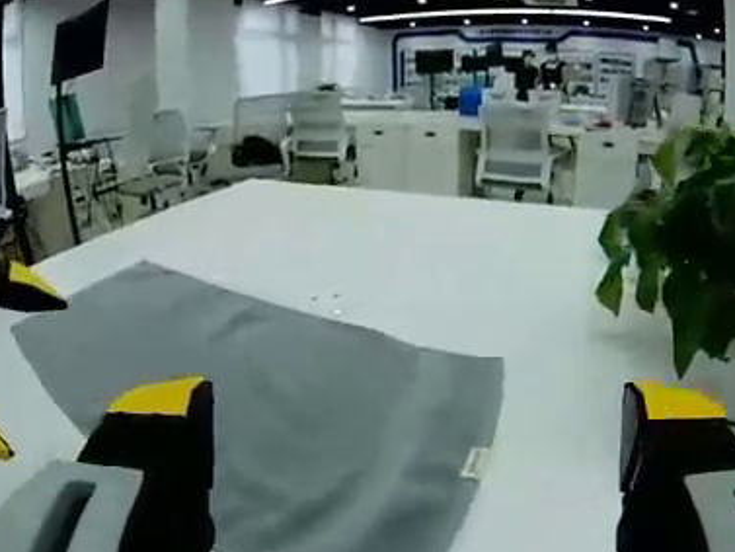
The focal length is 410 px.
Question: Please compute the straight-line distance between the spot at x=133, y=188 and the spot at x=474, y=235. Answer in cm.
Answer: Approx. 291.9 centimetres.

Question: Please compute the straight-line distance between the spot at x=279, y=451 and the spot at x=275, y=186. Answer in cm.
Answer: Approx. 105.4 centimetres.

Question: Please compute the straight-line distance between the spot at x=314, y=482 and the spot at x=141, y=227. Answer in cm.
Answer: Approx. 89.4 centimetres.

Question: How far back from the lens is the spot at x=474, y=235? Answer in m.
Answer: Approx. 0.833 metres.

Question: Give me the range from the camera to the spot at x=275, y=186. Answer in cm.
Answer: Approx. 129.8 centimetres.

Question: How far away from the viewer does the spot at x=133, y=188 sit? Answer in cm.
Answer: Approx. 282.2 centimetres.

